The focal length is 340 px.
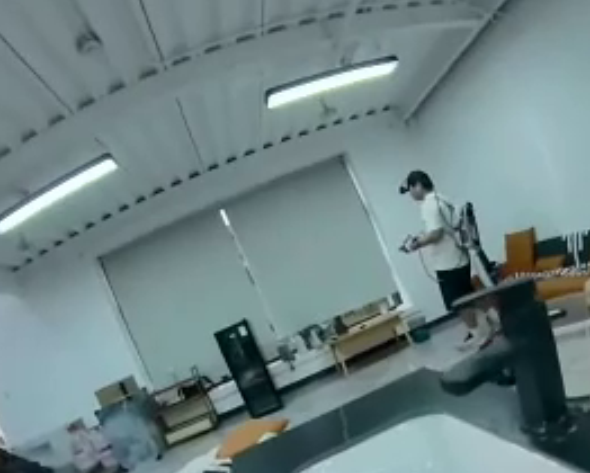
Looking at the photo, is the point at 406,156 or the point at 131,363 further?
the point at 406,156

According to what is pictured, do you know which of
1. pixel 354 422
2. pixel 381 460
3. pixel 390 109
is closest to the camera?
pixel 381 460

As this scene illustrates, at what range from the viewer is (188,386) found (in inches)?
134.80

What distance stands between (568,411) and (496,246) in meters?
3.726

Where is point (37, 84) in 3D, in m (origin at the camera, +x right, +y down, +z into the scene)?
(-1.501, -1.026, 1.815)

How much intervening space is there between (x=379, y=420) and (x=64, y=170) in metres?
3.041

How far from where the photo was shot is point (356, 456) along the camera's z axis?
443 mm

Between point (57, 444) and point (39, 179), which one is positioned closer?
point (39, 179)

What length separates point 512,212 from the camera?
10.485 ft

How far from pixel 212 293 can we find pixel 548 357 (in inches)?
149.44

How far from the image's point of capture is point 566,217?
102.29 inches

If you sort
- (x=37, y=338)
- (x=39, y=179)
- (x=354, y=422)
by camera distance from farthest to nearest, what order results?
(x=37, y=338) → (x=39, y=179) → (x=354, y=422)

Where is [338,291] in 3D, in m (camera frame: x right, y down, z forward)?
(0.518, 0.629, 3.951)

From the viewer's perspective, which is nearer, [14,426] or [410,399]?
[410,399]

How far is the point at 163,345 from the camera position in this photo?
3.660 meters

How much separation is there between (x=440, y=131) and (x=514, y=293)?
158.40 inches

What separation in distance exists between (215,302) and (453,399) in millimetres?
3595

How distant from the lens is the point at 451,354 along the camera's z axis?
8.492 ft

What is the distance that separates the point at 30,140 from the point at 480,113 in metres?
3.807

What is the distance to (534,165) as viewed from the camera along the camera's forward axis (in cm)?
279.6

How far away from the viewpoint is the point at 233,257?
3.971 m

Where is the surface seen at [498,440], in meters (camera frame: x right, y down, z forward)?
(0.253, 0.226, 0.321)

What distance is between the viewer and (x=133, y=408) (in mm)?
2919
